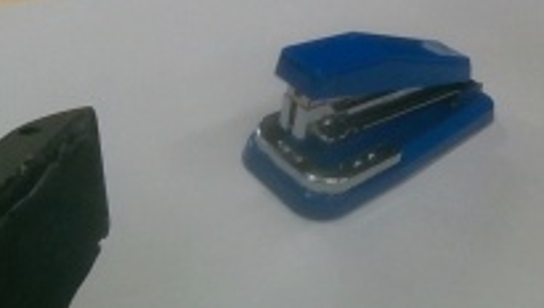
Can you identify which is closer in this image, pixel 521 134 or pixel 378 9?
pixel 521 134

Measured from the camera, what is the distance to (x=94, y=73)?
0.305 meters

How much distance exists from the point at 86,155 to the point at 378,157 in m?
0.173

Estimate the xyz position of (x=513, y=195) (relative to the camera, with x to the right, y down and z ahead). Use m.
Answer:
(0.108, 0.018, 0.254)

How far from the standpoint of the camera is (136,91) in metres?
0.293

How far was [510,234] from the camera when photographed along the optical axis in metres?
0.234

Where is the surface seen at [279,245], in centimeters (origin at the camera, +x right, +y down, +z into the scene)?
(0.3, 3.4, 22.2)

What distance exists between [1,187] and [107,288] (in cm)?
14.1

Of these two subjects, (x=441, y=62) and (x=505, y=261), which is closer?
(x=505, y=261)

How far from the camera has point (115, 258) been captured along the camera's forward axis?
0.694ft

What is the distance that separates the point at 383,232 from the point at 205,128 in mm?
97

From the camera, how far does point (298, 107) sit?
0.741 feet

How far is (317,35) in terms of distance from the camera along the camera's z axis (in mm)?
359

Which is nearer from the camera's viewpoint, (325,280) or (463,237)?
(325,280)

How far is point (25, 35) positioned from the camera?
329mm

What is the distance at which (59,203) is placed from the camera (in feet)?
0.260

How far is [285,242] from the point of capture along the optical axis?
8.79 inches

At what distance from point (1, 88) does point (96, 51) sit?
0.179 ft

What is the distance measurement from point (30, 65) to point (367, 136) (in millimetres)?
181

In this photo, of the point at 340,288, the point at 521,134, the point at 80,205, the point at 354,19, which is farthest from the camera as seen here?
the point at 354,19

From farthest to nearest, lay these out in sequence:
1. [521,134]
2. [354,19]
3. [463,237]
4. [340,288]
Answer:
[354,19] > [521,134] > [463,237] > [340,288]

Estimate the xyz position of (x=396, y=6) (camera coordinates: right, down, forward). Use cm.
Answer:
(9.1, -10.7, 40.5)

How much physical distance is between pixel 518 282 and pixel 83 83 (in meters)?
0.220
